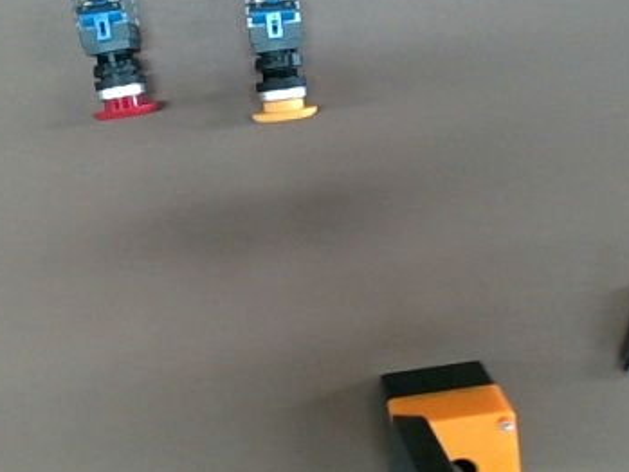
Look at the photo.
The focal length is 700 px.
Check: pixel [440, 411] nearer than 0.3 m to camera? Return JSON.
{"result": false}
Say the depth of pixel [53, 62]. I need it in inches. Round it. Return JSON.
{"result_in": 16}
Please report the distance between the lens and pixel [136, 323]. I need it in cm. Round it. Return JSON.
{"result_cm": 47}
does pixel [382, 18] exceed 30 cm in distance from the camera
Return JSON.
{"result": true}
